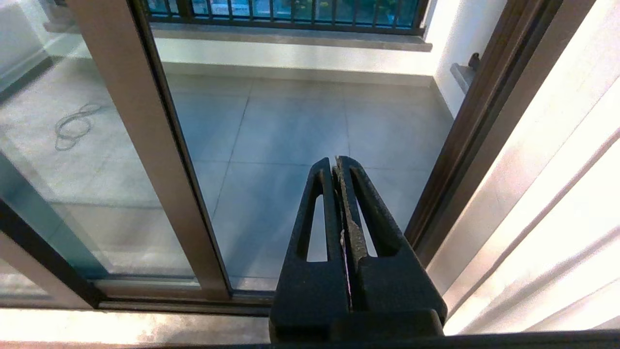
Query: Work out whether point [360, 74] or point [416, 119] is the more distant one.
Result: point [360, 74]
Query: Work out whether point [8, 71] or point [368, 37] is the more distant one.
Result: point [368, 37]
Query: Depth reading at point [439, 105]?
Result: around 1.86 m
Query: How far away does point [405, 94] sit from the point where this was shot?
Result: around 1.94 m
